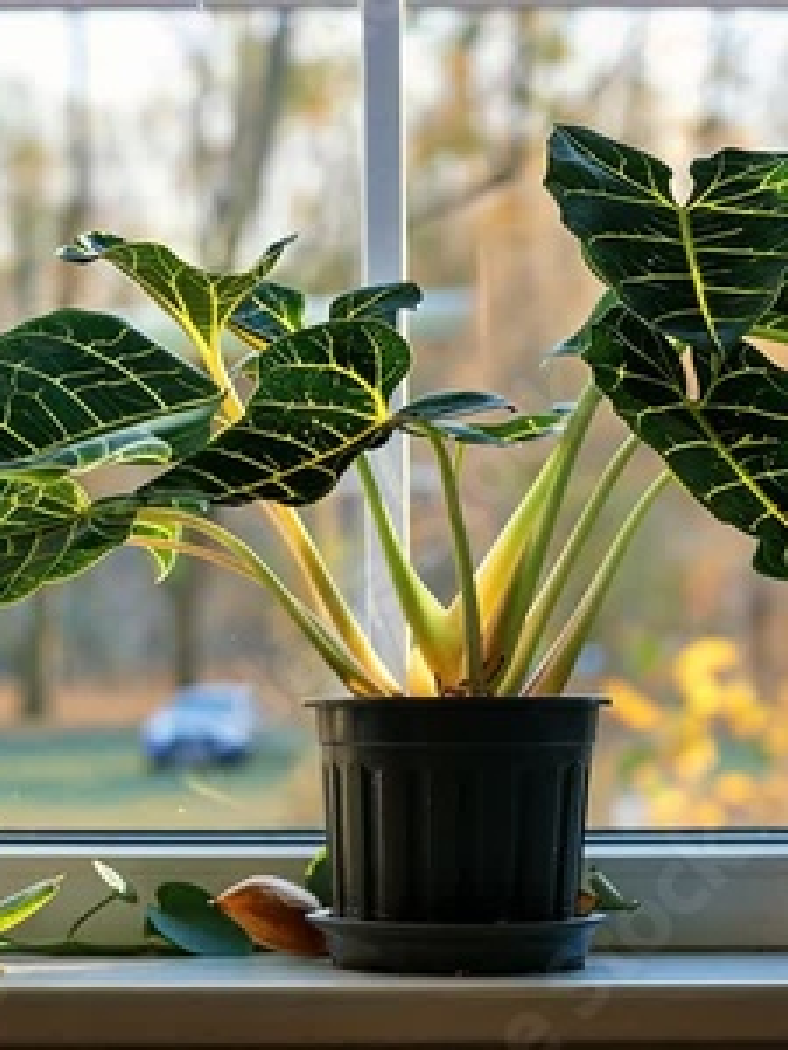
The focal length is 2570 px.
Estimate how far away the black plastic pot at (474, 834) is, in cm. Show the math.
Edge pixels: (313, 916), (601, 916)
Physical span ≈ 15.6 cm
Span in pixels = 601 - 313 = 288 px
Distance = focal length × physical span / span in pixels = 2570 × 15.6 / 288 = 139.2 cm
